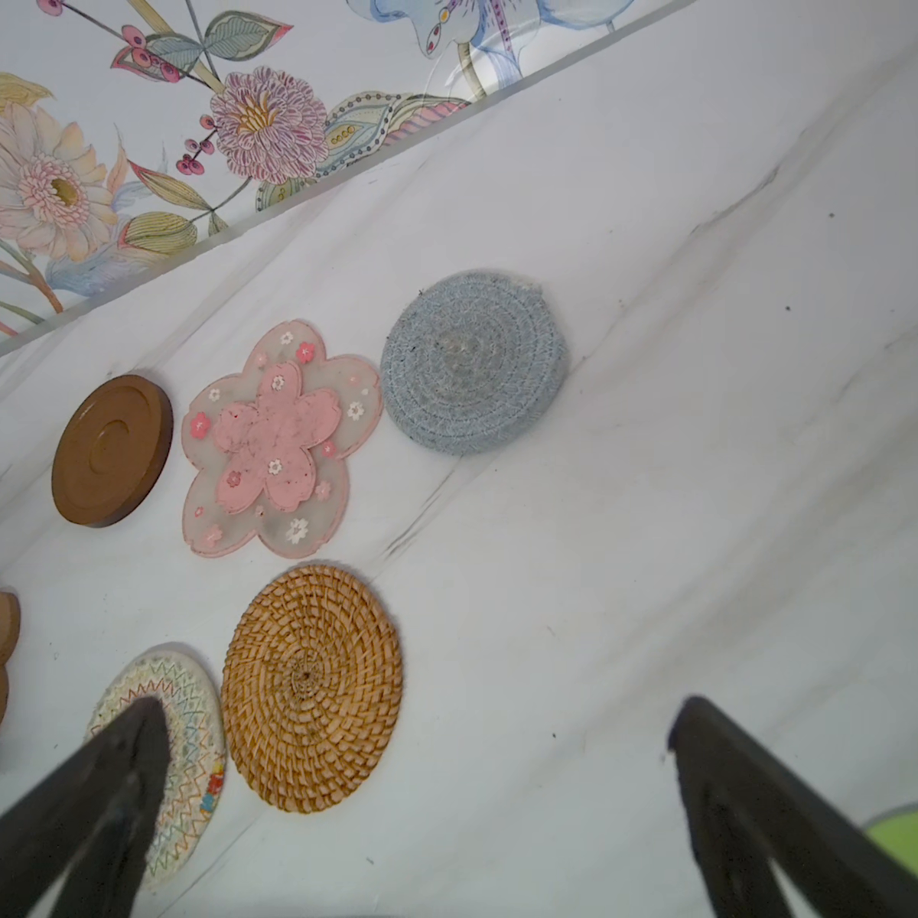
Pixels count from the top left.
Measured along the approach axis, the fingertips are short of the pink flower at <268, 109> by 391 millimeters.
The tan woven coaster at <314, 664> lies roughly 187 millimeters from the fingertips.
The grey-blue coaster at <476, 346> is located 218 millimeters from the end effector's fingertips.
Relative to the end effector, the pink flower at <268, 109> falls on the left.
